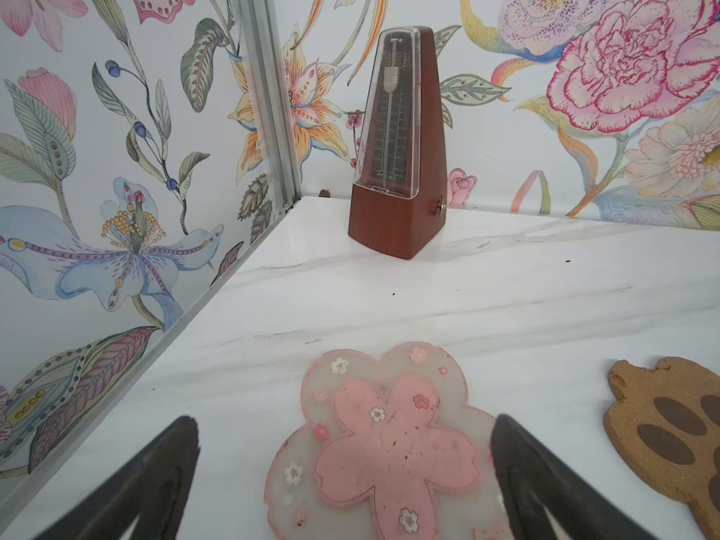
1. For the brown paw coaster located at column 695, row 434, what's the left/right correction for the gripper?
214 millimeters right or so.
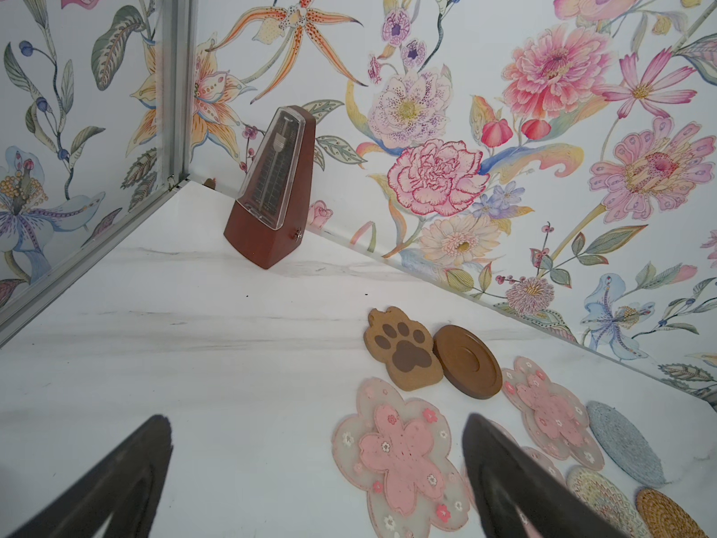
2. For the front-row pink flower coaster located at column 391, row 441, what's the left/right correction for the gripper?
86 millimeters right or so.
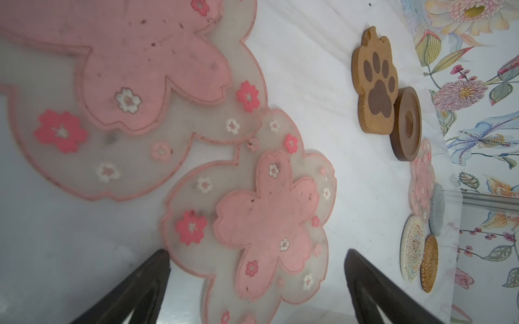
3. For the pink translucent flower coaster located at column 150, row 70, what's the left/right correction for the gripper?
52 millimeters left or so.
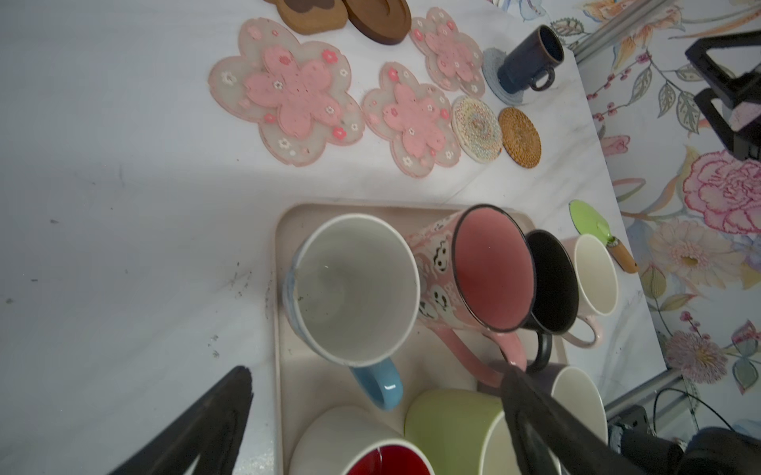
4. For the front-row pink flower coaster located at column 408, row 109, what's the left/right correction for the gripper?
47 millimeters right or so.
